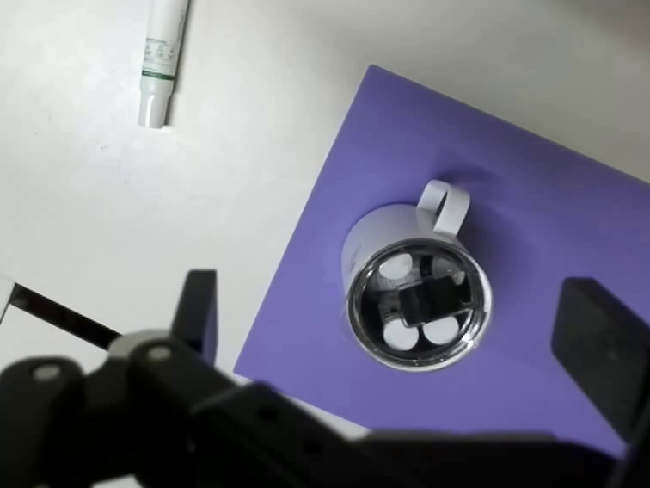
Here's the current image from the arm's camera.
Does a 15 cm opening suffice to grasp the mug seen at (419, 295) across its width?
Yes
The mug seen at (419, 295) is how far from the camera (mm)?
378 mm from the camera.
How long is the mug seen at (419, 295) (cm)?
It's 11.5 cm long.
